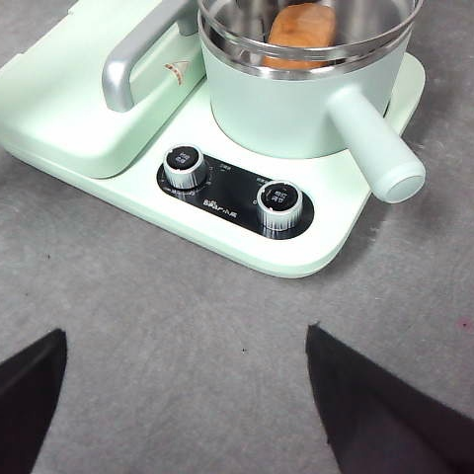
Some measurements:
Q: how should the end effector move to reach the orange-brown potato at (300,22), relative to itself
(Unit: centimeters) Number only. Use signs: + is right and down and forward.
A: [8.3, -9.9, 25.4]
Q: I want to touch the small mint-green steamer at (285,110). How should I move, in my own frame? (Unit: centimeters) Number only. Use signs: + is right and down and forward.
A: [7.2, -4.0, 22.8]
